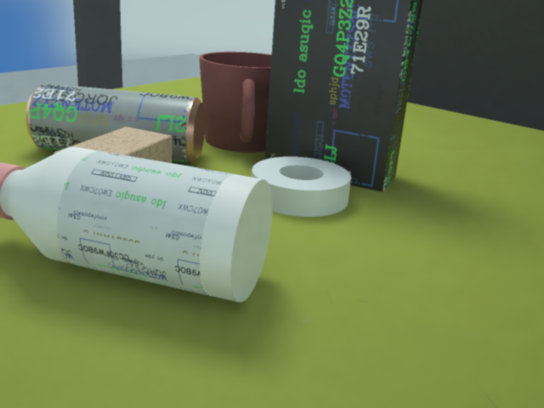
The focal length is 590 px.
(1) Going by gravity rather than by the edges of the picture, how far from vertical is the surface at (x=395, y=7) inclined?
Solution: Approximately 0 degrees.
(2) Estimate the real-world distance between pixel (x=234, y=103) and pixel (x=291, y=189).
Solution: Approximately 14.0 cm.
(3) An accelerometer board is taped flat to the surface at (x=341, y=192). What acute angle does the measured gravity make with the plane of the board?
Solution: Approximately 0 degrees.
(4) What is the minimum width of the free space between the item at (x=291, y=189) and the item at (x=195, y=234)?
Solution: Approximately 7.7 cm.
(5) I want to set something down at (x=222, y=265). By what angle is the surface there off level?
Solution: Approximately 90 degrees.
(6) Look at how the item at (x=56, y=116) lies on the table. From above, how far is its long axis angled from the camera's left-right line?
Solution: Approximately 6 degrees.
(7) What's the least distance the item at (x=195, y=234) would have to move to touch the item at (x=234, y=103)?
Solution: Approximately 15.8 cm.
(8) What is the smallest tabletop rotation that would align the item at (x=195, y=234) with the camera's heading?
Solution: Approximately 74 degrees.
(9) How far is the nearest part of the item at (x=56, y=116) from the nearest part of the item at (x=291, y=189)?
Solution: Approximately 5.7 cm.
